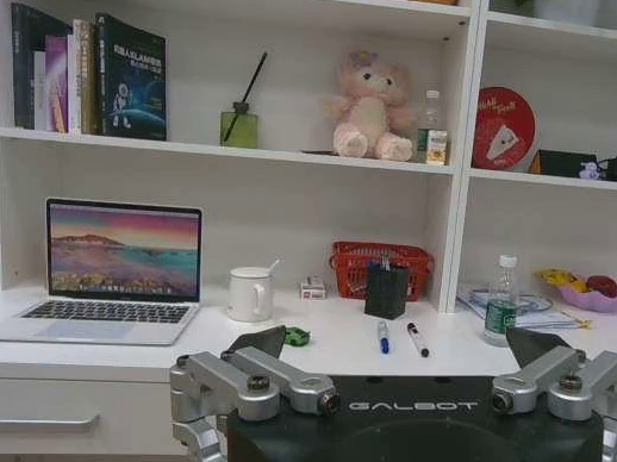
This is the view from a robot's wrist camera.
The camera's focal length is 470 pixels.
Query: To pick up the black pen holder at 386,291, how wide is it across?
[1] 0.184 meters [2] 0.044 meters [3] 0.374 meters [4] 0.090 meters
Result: [4] 0.090 meters
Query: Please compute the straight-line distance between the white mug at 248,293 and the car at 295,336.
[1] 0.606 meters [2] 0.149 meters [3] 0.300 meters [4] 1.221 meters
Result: [2] 0.149 meters
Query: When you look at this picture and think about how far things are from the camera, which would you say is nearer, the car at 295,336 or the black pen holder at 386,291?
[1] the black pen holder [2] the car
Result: [2] the car
